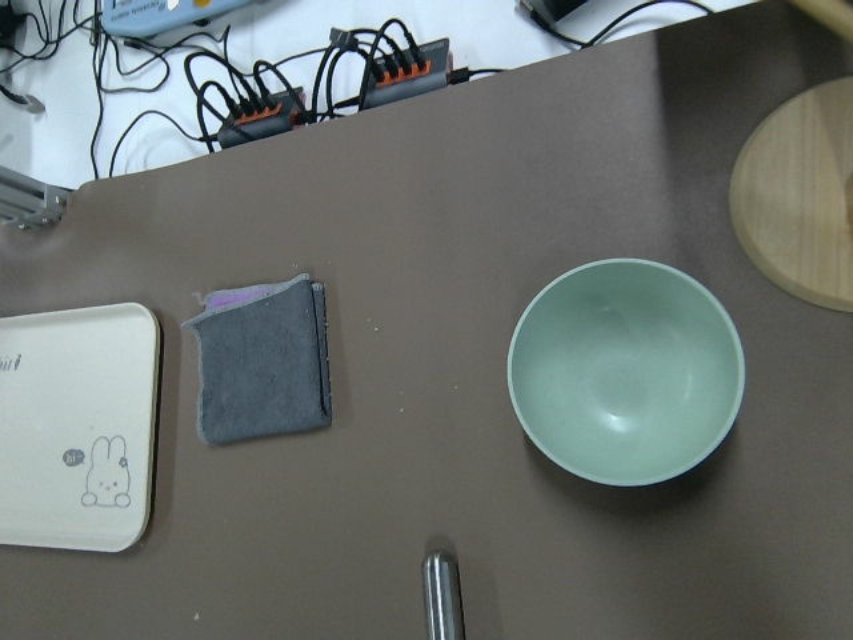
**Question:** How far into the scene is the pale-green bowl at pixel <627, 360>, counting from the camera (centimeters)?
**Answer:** From the viewpoint of this photo, the pale-green bowl at pixel <627, 360> is 40.9 cm away.

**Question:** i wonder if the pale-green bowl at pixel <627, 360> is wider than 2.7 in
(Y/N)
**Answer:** Y.

